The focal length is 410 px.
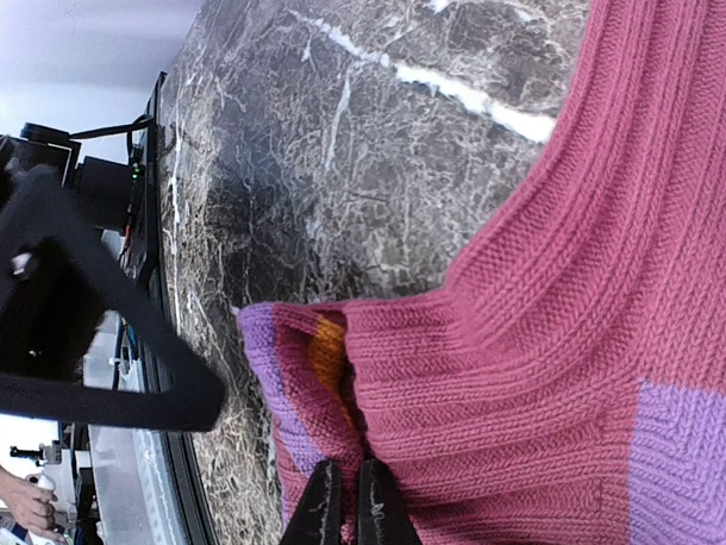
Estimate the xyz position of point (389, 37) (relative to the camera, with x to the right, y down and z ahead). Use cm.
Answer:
(0.9, -7.6, 11.7)

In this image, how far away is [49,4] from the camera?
0.998 feet

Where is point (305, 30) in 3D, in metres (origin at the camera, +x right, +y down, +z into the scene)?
(-0.025, -0.109, 0.160)

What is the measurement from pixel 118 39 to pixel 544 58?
52.0 cm

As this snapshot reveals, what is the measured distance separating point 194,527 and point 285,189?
186mm

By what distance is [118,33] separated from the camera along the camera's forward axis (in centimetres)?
37.9

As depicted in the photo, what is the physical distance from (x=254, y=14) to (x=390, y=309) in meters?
0.225

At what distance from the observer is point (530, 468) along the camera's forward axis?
0.066 metres

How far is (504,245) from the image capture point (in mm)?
73

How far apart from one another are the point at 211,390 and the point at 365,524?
5.4 centimetres

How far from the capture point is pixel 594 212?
6.1 cm

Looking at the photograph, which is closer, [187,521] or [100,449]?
[187,521]

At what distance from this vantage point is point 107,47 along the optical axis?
0.385 meters

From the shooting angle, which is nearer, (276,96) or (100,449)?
(276,96)

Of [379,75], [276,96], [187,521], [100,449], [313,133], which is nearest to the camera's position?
[379,75]

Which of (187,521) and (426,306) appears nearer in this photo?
(426,306)

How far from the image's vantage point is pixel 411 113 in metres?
0.106

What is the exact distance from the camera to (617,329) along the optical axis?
58 millimetres

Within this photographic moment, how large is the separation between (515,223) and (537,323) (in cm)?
1.9

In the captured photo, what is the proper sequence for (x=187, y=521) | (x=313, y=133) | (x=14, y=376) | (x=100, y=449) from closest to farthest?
(x=14, y=376), (x=313, y=133), (x=187, y=521), (x=100, y=449)

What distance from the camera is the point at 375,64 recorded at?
0.395ft

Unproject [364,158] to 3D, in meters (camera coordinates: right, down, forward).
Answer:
(0.001, -0.034, 0.118)
